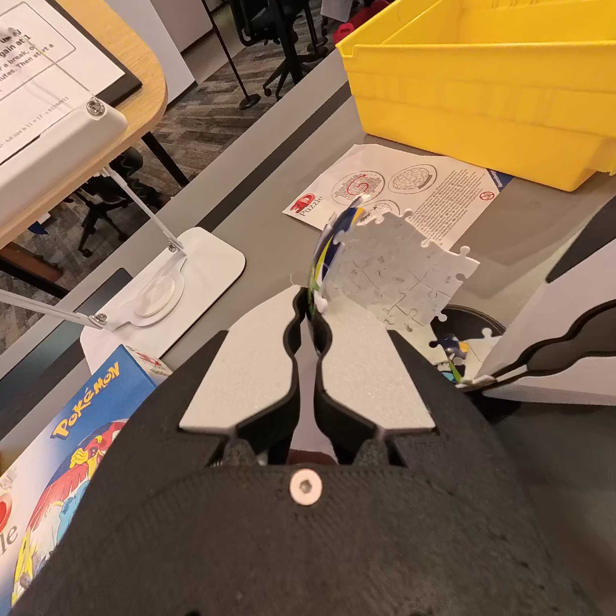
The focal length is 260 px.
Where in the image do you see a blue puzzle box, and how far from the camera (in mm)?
(83, 416), 216 mm

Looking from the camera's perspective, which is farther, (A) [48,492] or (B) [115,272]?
(B) [115,272]

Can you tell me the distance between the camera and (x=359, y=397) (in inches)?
2.76

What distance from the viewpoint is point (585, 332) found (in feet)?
0.508

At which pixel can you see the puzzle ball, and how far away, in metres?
(393,266), 0.184 metres

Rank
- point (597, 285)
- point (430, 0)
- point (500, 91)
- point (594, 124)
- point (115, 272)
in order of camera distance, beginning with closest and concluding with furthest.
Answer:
point (597, 285), point (594, 124), point (500, 91), point (430, 0), point (115, 272)

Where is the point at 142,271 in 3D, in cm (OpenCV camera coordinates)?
(-24.8, -5.4, 38.7)

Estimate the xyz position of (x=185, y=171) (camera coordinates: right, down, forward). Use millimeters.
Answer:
(-1131, -1261, 2382)

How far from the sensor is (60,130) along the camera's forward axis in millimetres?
183

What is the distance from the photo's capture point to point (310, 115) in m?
0.470

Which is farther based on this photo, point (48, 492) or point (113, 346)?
point (113, 346)

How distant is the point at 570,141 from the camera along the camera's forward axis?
0.192 metres

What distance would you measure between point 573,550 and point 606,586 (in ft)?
0.045

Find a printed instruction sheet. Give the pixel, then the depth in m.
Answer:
(416,193), 0.278 m

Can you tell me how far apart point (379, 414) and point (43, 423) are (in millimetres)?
416

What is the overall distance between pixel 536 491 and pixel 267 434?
0.167 meters

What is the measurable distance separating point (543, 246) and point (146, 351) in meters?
0.396

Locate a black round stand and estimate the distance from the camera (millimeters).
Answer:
(473, 316), 188 millimeters

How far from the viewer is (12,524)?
18.6 centimetres

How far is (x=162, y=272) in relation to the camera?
1.188 feet

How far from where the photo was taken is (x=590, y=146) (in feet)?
0.608
